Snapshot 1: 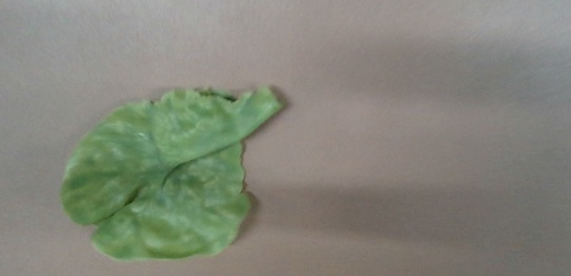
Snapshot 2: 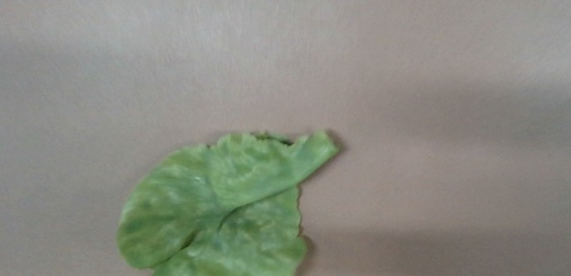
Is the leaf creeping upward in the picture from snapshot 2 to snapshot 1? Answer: yes
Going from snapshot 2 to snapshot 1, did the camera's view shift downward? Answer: yes
